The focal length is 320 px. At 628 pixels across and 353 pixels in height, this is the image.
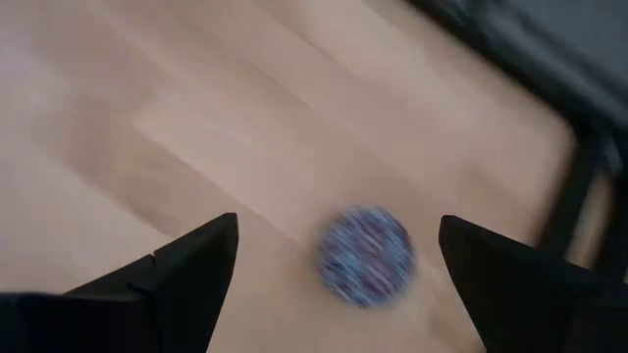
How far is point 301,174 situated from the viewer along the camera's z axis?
0.243m

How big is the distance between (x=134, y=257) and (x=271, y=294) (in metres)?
0.093

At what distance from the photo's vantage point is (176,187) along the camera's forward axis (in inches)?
8.75

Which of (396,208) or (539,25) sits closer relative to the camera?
(396,208)

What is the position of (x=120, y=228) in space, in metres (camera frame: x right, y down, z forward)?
(-0.127, 0.035, 0.209)

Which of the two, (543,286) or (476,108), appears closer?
(543,286)

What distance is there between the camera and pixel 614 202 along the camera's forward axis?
28.8 cm

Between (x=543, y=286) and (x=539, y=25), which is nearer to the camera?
(x=543, y=286)

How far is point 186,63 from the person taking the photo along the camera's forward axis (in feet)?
0.805

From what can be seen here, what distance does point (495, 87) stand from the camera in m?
0.303

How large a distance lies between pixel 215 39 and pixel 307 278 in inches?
7.85

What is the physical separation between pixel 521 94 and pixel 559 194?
0.101 metres

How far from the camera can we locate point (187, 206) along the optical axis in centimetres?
22.1

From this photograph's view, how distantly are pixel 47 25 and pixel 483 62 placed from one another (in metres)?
0.367

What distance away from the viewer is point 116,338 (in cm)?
5.0

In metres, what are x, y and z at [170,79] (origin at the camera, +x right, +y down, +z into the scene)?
(-0.108, -0.072, 0.239)

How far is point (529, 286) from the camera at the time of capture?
0.225ft

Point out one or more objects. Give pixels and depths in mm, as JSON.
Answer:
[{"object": "speckled purple holder", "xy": [363, 254], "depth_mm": 208}]
